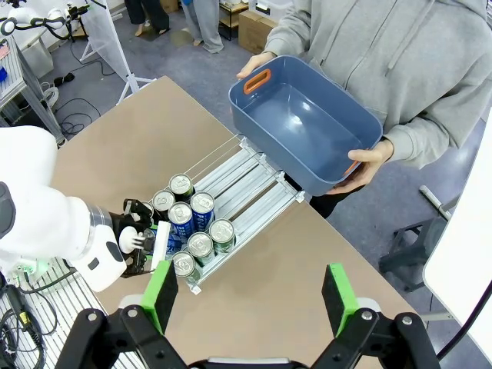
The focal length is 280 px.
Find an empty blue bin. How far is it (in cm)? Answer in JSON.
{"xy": [304, 127], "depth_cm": 60.2}
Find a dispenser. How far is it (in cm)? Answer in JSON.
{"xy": [250, 184], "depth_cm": 75.1}
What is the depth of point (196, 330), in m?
0.60
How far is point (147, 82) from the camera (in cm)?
204.3
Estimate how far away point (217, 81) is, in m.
2.08
